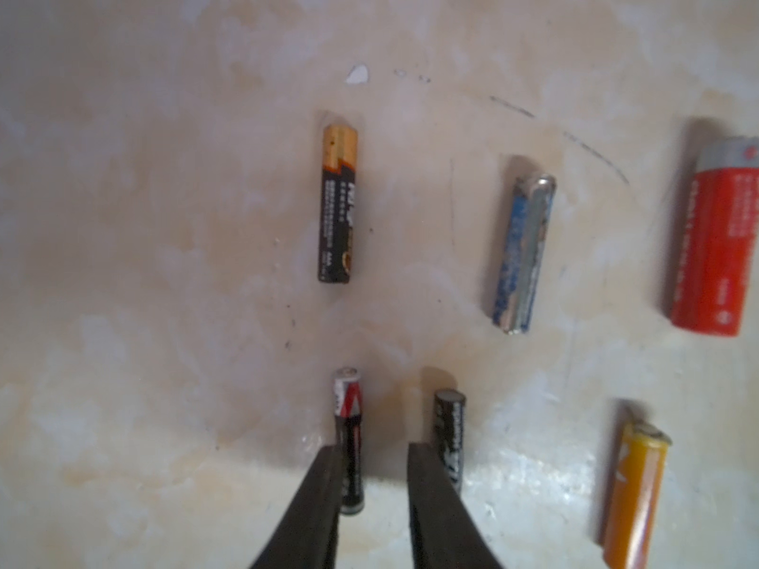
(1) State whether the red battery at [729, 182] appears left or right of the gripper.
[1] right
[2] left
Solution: 1
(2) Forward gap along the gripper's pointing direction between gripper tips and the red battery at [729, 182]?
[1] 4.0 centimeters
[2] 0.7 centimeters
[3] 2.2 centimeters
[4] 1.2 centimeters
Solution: 3
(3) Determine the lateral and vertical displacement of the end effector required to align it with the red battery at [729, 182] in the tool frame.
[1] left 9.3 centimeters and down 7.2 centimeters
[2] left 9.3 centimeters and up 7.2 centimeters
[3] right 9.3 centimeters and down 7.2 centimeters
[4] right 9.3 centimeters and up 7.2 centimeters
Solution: 4
